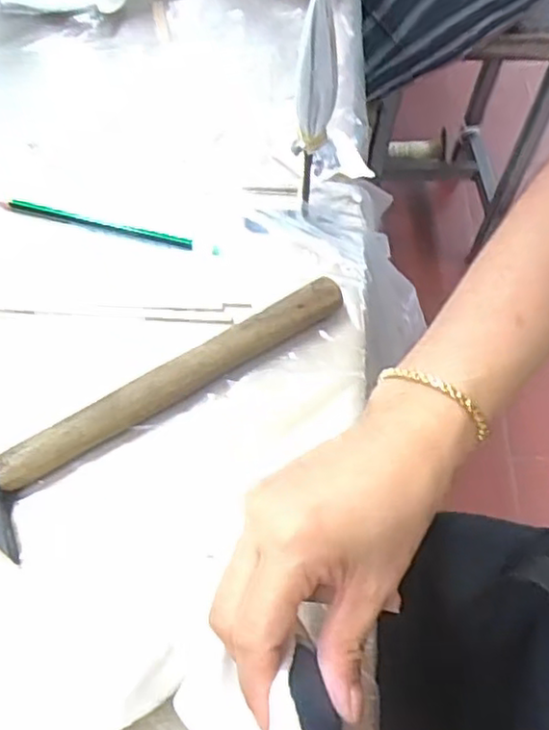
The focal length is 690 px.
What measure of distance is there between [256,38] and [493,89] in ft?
3.311

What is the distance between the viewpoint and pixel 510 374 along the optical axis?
308mm

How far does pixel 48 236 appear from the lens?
1.564ft

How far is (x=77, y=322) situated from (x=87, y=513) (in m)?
0.129

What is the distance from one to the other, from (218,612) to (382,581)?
0.066 m

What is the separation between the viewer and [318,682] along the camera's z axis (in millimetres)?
272

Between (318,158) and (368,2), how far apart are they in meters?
0.576

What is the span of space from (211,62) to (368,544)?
0.491m

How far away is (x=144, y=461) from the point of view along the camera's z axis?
0.391 m

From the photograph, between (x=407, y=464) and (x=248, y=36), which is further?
(x=248, y=36)

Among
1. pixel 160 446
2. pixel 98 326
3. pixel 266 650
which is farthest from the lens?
pixel 98 326

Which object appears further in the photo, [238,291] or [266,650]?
[238,291]

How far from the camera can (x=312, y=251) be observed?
467 millimetres

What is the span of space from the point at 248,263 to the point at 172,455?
5.72 inches

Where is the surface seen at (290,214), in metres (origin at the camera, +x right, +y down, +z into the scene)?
(0.011, -0.105, 0.485)

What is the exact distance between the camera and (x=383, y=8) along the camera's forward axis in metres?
0.902

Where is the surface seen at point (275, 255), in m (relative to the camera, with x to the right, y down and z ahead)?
(0.001, -0.073, 0.465)

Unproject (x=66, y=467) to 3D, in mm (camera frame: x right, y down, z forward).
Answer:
(-114, 57, 375)

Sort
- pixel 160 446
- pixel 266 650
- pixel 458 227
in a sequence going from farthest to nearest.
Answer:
1. pixel 458 227
2. pixel 160 446
3. pixel 266 650

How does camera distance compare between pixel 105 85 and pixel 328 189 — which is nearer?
pixel 328 189

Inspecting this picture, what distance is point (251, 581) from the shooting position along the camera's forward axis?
26.2 centimetres

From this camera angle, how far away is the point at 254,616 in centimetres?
25.4

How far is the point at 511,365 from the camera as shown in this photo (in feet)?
1.009
